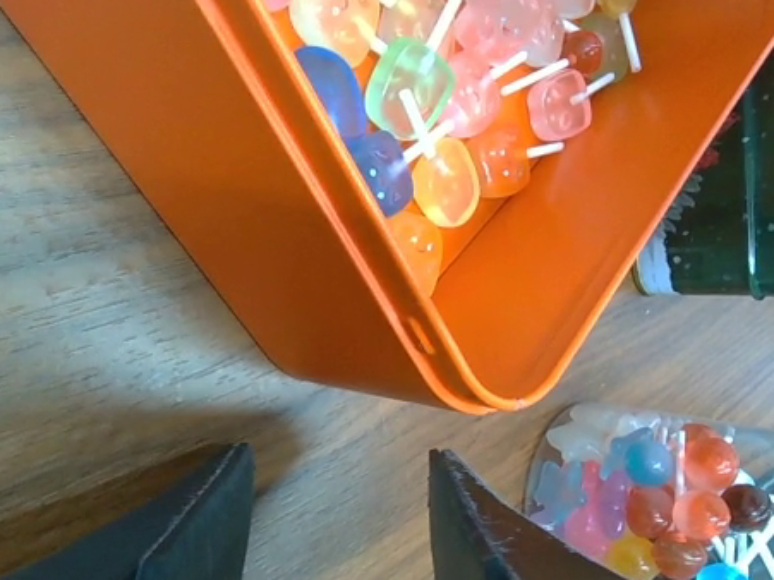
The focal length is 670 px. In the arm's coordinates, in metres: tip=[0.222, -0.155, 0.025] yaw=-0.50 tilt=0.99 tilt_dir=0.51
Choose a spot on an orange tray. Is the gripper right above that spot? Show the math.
Orange tray: pixel (150, 28)
Where the gripper would land: (293, 449)
Offset right in the picture ~ -0.052 m
Offset up in the picture ~ 0.072 m
Picture right, in the arm's axes = (cos(yaw), sin(yaw)) = (cos(-0.50), sin(-0.50)) = (0.878, -0.479)
Picture up, in the arm's axes = (-sin(yaw), cos(yaw)) = (0.479, 0.878)
Move = offset right * picture right + offset up * picture up = -0.052 * (0.878, -0.479) + 0.072 * (0.479, 0.878) = (-0.011, 0.088) m
Goal = tip + move = (0.222, -0.155) + (-0.011, 0.088) = (0.211, -0.067) m
Length of the move = sqrt((-0.011)**2 + 0.088**2) = 0.089 m
Lined up (within 0.02 m)? 0.089 >= 0.02, so no
